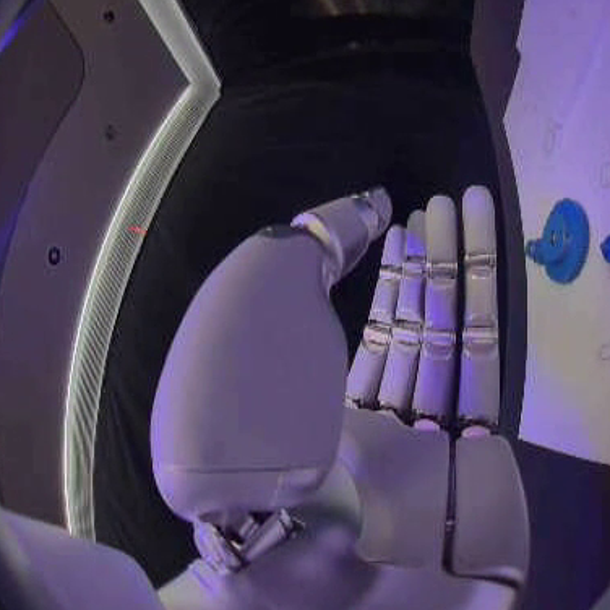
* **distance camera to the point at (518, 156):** 180 mm
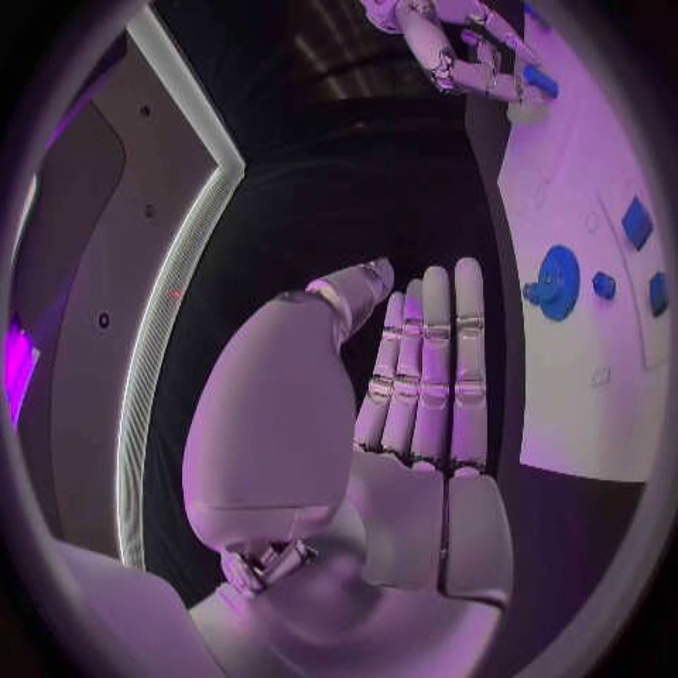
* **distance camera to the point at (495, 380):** 250 mm
